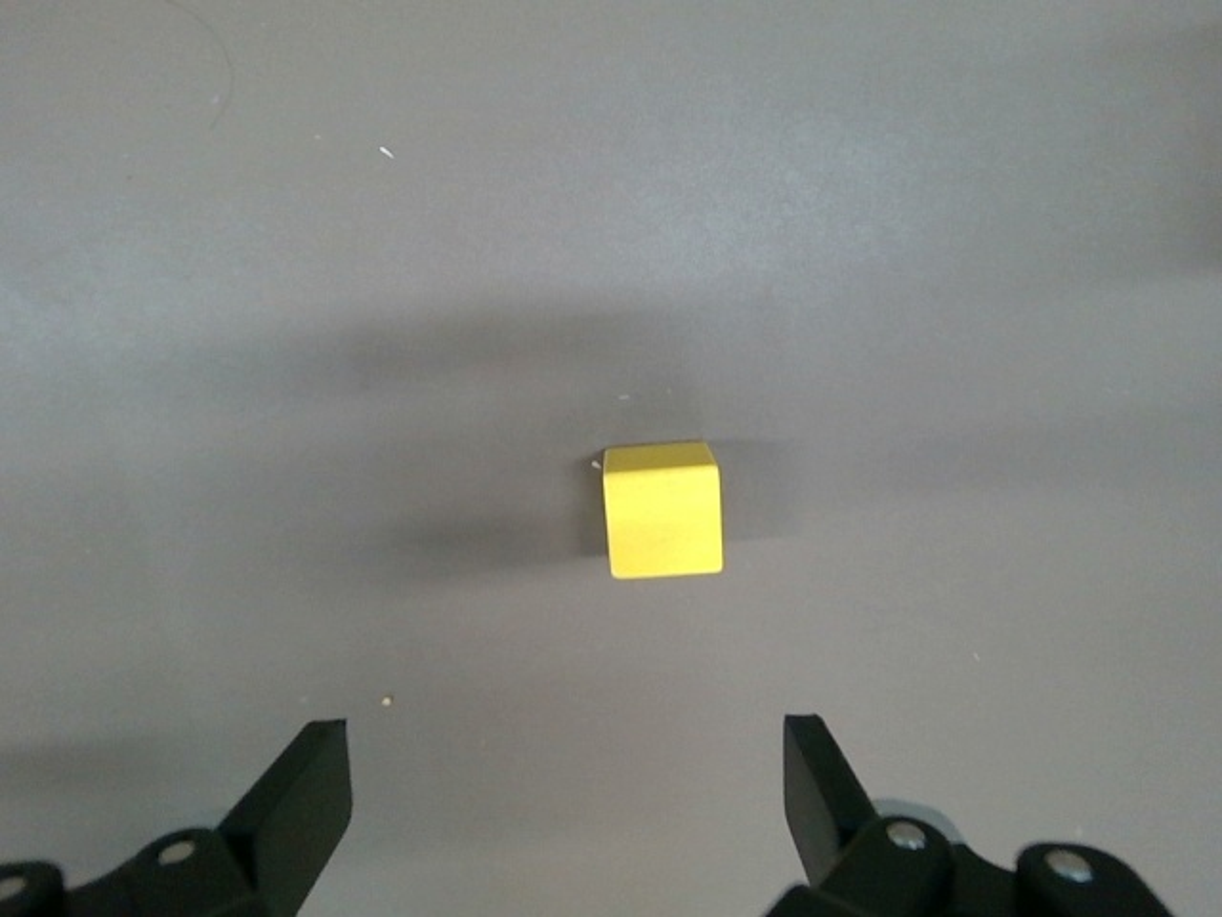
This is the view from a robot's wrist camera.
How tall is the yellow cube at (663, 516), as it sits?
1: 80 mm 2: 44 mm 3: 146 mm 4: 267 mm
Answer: 2
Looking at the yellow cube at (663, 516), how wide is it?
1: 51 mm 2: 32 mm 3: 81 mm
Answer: 1
